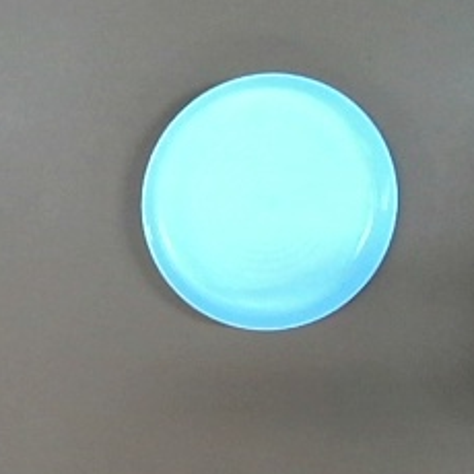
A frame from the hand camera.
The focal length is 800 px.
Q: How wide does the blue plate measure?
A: About 7.3 in
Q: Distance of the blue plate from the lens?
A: About 23.3 in
